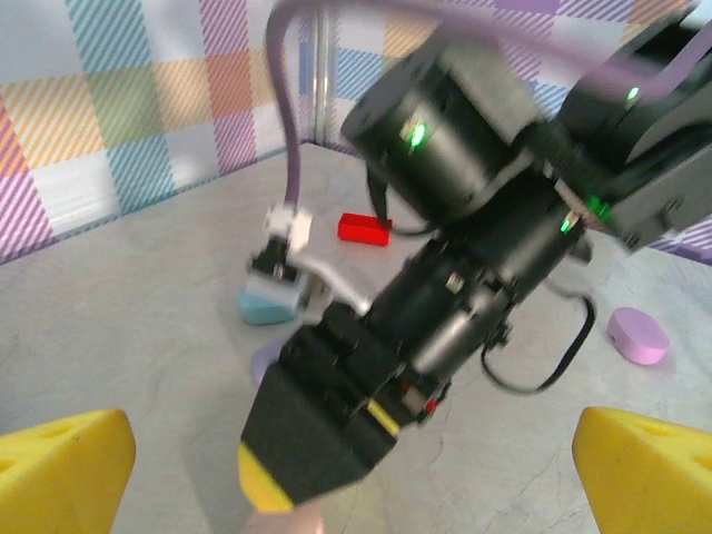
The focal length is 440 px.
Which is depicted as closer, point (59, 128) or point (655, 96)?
point (655, 96)

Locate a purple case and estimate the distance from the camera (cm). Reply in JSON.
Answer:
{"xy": [636, 335], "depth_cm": 39.9}

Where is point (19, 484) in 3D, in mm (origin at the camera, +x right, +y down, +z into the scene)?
(-47, 31, 62)

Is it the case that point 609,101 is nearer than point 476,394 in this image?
Yes

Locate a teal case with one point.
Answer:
(267, 305)

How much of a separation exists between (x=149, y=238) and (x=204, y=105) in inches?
9.41

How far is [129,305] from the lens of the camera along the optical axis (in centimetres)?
41.9

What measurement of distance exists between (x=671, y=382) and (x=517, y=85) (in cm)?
35.6

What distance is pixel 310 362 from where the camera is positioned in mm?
188

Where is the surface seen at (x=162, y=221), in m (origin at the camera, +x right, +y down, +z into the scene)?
(-0.237, -0.059, 0.553)

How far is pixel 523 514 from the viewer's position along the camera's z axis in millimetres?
280

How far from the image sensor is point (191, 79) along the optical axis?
0.61 m

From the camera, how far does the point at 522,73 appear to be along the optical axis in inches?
25.69

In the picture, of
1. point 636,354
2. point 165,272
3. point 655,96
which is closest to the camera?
point 655,96

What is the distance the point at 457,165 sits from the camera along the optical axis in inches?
6.85

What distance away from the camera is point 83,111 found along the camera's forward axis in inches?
19.60

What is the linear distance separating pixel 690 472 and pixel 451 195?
13.3 centimetres

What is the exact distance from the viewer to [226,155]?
0.71 m

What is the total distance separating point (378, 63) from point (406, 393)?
0.71 metres
